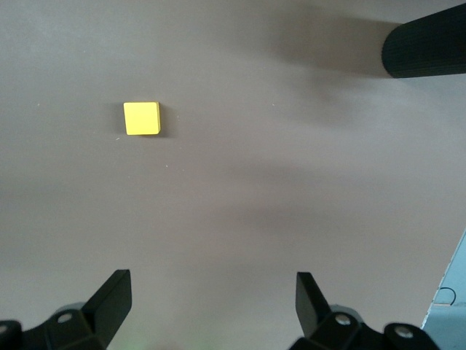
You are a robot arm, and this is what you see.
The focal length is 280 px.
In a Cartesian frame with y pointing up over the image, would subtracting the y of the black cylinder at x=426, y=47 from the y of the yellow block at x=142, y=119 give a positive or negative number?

Negative

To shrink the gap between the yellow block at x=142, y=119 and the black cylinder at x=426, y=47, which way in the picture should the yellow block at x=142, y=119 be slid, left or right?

Right

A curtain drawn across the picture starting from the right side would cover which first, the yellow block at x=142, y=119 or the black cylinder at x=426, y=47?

The black cylinder

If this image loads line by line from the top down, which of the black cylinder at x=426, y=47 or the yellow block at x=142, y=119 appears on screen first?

The black cylinder

